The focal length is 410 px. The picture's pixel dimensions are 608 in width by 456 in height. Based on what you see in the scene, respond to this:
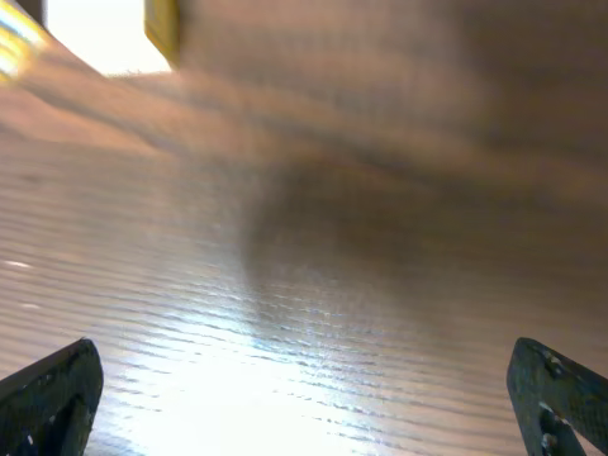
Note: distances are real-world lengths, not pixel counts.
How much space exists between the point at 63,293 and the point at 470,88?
0.579 feet

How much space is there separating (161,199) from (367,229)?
0.266ft

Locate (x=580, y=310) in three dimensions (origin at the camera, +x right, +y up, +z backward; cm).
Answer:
(9.7, -2.9, -14.5)

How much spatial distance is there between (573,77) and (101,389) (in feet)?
0.584

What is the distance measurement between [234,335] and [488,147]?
0.117 meters

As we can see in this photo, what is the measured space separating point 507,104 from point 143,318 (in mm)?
159

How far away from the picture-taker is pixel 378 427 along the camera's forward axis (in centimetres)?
14.9

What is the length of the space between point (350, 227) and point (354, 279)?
0.019 meters

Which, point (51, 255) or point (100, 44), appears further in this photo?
point (51, 255)

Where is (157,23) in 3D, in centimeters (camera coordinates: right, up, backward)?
(-5.4, 7.5, -14.9)

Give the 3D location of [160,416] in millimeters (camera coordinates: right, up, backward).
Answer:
(-56, -73, -157)

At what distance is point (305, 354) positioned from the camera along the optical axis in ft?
0.502

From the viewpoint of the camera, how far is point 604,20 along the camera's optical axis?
148 millimetres

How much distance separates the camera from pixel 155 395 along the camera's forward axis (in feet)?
0.518

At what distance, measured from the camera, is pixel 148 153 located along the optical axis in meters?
0.162

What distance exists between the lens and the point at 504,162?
14.9 cm

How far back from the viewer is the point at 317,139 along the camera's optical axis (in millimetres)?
156

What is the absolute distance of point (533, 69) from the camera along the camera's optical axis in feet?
0.492

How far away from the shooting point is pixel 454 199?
0.494ft
